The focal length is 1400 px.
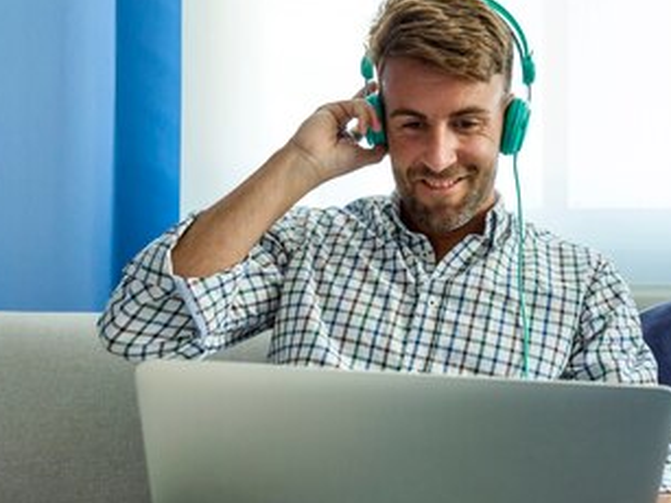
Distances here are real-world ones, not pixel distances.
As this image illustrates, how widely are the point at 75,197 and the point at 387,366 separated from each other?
96 cm

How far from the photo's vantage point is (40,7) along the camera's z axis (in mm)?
2346

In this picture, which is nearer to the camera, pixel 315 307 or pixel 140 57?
pixel 315 307

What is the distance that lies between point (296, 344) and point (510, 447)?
0.68m

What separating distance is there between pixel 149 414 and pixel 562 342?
74 cm

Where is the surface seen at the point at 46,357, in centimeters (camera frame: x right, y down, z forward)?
(-39, 14, 191)

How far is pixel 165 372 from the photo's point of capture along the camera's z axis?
3.09ft

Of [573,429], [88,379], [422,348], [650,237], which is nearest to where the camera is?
[573,429]

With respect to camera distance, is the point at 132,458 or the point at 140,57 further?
the point at 140,57

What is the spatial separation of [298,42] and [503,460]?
1645 millimetres

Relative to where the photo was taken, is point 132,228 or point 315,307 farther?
point 132,228

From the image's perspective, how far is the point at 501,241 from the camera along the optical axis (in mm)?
1664

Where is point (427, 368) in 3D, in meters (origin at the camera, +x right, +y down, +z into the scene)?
(0.10, 0.13, 1.57)

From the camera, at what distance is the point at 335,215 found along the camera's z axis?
170 cm

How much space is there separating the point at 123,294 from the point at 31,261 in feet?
2.79

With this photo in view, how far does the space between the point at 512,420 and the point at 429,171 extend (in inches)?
28.8

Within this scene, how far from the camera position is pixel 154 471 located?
0.99 meters

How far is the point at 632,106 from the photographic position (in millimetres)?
2406

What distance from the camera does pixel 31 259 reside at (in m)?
2.36

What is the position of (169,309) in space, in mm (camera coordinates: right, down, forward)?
(-181, 64, 1554)

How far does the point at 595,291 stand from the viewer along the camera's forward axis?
1.64 m

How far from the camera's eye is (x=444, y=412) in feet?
3.01

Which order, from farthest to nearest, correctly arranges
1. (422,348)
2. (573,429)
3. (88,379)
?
(88,379), (422,348), (573,429)
